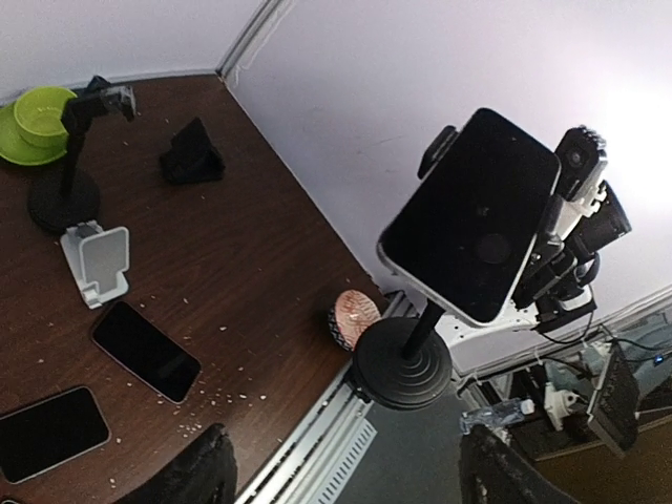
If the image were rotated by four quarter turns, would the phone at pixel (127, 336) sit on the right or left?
Left

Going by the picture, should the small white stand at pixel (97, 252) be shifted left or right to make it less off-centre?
Right

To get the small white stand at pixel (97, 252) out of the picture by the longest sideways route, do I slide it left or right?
Right

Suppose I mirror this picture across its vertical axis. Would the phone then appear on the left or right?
Right

